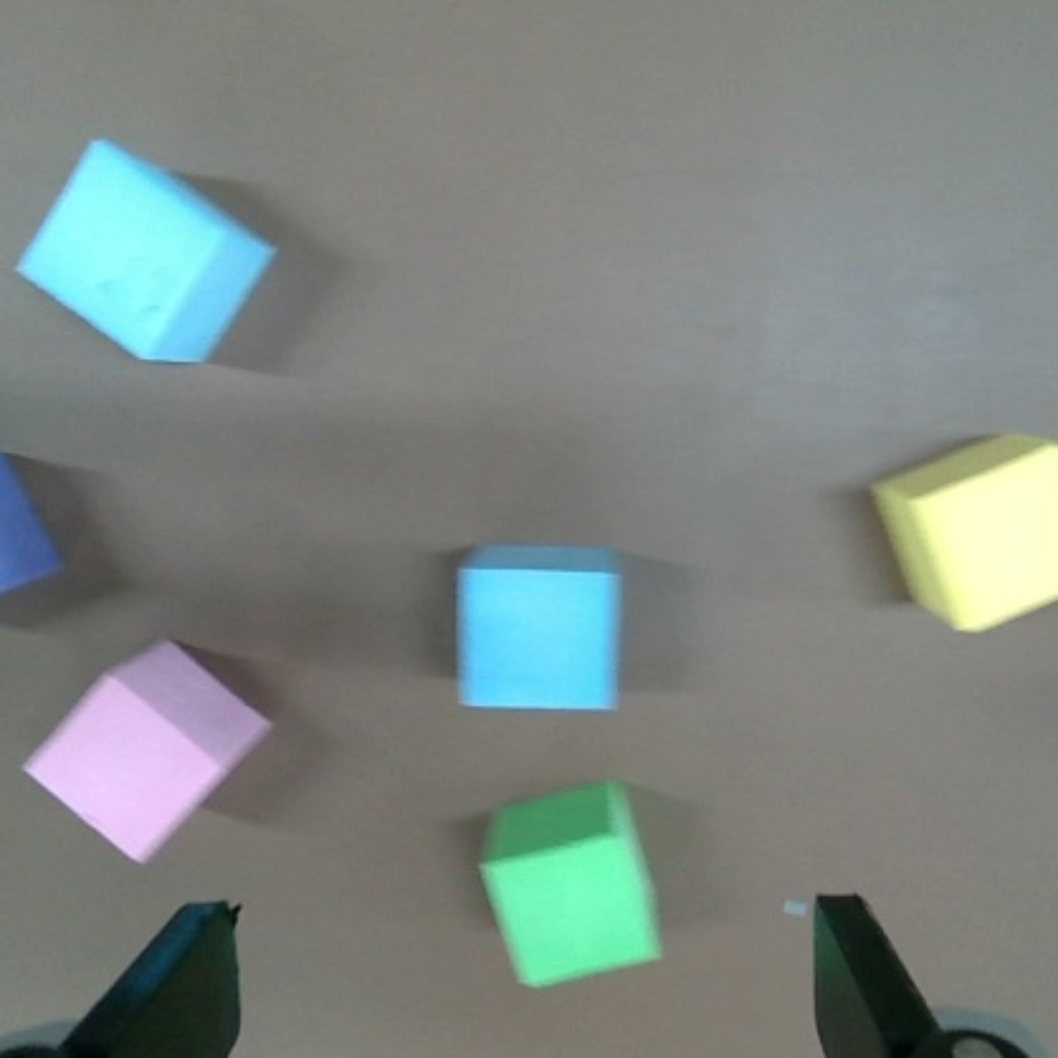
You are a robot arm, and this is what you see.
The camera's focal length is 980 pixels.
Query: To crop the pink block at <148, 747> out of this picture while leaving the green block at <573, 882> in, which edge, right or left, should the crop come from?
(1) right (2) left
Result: 2
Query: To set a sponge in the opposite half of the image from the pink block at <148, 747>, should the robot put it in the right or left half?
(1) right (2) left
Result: 1
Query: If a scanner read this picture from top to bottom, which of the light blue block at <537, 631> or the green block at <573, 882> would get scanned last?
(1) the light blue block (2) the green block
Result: 2
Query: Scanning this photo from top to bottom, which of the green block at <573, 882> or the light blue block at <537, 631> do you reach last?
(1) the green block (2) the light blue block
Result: 1
